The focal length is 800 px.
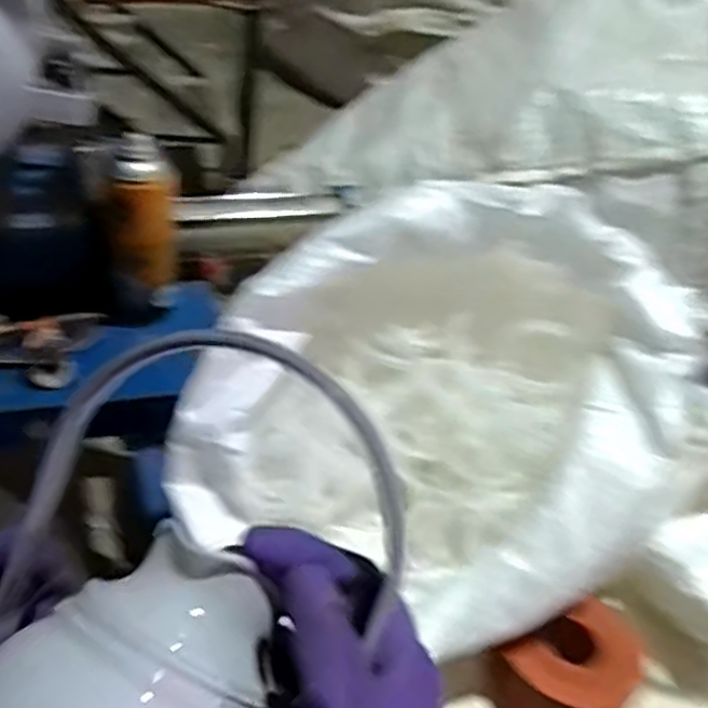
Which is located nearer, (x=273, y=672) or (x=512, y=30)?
(x=273, y=672)

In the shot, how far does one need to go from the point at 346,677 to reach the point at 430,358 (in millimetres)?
411

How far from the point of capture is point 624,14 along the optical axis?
3.532ft

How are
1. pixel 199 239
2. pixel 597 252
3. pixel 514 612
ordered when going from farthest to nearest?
1. pixel 199 239
2. pixel 597 252
3. pixel 514 612

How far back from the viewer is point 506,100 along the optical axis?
3.286 ft

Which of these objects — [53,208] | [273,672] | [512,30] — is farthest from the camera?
[512,30]

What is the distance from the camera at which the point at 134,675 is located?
320 mm

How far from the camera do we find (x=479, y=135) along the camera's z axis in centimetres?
98.3

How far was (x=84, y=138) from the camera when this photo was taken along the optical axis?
866 millimetres

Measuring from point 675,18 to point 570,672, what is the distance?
838mm

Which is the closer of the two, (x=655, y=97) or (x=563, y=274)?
(x=563, y=274)

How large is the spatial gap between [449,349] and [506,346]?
0.047m

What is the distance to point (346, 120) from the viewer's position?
3.729 feet

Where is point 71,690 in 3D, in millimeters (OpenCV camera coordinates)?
(-113, 134, 310)

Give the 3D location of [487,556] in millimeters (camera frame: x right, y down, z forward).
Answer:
(88, 137, 561)

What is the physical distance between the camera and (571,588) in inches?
21.25

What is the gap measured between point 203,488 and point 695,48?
0.830m

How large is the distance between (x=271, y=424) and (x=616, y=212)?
516 millimetres

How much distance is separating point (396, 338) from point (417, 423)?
7.9cm

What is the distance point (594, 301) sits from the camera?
2.208 feet

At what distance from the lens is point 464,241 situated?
0.660m

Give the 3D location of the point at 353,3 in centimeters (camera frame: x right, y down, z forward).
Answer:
(-0.9, -119.6, 274.7)

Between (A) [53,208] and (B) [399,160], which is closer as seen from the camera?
(A) [53,208]
